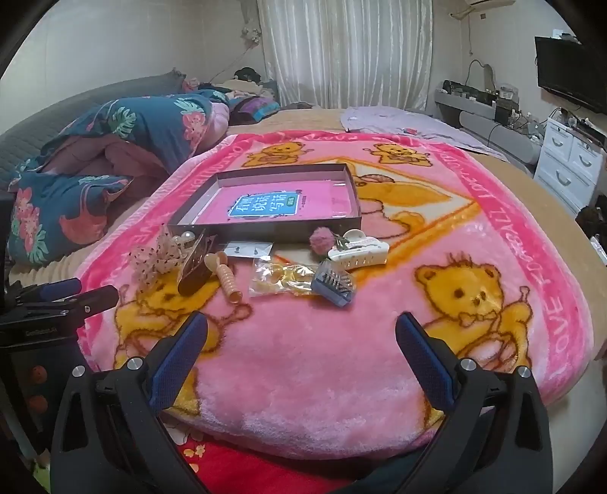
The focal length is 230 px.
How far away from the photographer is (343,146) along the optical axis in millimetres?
681

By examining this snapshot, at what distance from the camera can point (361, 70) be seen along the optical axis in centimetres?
202.8

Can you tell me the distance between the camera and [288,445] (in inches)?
6.39

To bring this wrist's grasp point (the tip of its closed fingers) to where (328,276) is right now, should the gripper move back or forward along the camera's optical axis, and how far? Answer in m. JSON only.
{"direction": "forward", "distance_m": 0.099}

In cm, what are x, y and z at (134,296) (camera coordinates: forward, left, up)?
(25.9, 23.2, -6.4)

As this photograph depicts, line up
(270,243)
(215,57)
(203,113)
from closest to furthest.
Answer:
(270,243) → (203,113) → (215,57)

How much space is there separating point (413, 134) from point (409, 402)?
96.5 centimetres

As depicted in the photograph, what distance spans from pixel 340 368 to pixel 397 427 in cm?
8.1

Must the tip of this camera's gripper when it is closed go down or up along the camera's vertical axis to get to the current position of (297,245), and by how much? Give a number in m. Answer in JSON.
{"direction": "up", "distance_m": 0.043}

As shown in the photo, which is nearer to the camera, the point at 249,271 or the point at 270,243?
the point at 249,271

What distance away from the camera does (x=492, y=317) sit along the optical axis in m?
0.196

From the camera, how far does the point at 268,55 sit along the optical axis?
6.633 feet

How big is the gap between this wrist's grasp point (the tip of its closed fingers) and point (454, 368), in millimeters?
86

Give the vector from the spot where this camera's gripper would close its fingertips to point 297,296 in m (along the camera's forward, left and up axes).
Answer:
(0.117, 0.005, -0.013)

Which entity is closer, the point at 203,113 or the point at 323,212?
the point at 323,212

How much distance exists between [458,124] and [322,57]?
67.11 inches

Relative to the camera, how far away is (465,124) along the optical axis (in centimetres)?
163.4

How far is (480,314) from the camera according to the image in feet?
0.665

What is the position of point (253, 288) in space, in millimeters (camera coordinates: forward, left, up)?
(247, 51, -42)

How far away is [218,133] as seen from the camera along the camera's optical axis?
0.893 meters

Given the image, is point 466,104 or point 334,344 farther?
point 466,104

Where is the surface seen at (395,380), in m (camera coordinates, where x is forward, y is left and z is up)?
(0.174, -0.086, -0.118)

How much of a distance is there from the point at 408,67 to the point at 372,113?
1621mm

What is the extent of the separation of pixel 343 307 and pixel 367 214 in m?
0.198

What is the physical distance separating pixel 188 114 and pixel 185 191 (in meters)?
0.304

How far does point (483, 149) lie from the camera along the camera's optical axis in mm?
714

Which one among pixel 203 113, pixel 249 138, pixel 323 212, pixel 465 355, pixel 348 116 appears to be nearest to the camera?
pixel 465 355
